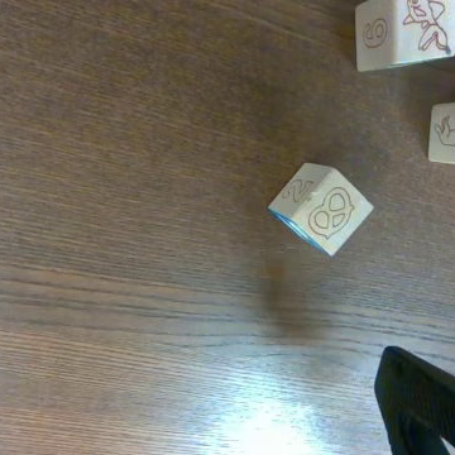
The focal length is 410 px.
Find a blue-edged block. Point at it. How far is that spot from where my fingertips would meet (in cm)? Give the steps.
Where the fingertips would meet: pixel (174, 374), depth ~ 9.5 cm
Blue-edged block: pixel (319, 207), depth ~ 18.6 cm
Ahead = object depth - fingertip depth = 18.6 - 9.5 = 9.1 cm
Right of the fingertips ~ 6.4 cm
Down from the fingertips ~ -4.3 cm
Straight-line distance = sqrt(ahead**2 + right**2 + down**2) = sqrt(9.1**2 + 6.4**2 + (-4.3)**2) = 11.9 cm
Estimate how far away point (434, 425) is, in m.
0.074
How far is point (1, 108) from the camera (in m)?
0.186
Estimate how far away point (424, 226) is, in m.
0.232
